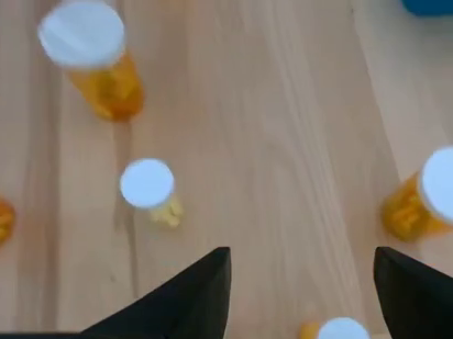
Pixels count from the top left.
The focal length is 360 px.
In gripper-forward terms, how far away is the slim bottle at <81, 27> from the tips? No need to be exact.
I'd say 5 inches.
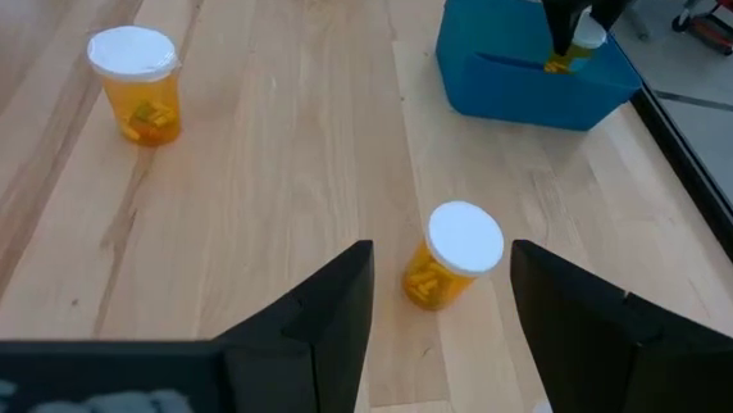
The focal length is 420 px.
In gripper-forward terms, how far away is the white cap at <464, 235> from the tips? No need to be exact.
I'd say 4 inches.
